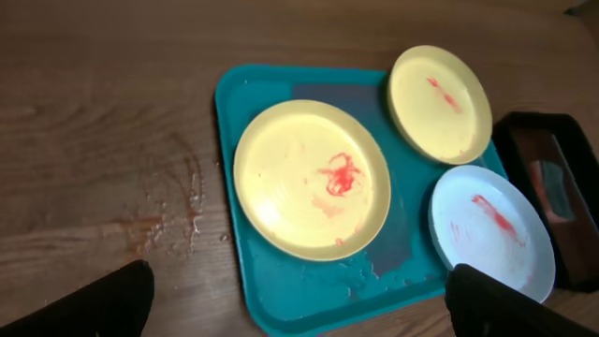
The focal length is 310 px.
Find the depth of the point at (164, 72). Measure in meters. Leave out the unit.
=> 0.344
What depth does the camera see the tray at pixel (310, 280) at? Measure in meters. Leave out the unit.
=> 0.316
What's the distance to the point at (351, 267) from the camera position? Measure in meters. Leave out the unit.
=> 0.336
